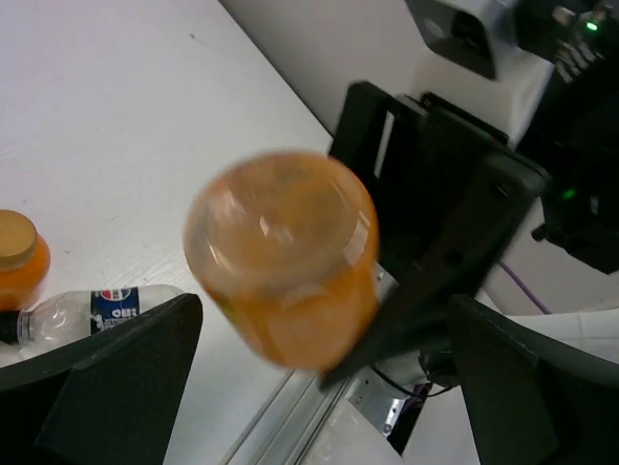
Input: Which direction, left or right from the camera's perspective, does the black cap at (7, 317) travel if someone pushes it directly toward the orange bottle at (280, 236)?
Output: right
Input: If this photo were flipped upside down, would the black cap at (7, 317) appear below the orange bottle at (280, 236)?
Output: no
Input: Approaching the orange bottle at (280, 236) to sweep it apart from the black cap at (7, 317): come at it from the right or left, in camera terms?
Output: left
